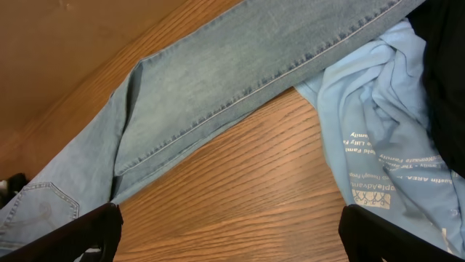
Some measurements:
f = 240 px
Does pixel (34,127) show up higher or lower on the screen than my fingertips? higher
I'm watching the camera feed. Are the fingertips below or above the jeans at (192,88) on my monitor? below
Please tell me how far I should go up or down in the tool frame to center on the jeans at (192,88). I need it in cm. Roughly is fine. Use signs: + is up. -3
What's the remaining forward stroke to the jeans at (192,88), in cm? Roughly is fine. 32
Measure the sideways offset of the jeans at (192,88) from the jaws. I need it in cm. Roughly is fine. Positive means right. -7
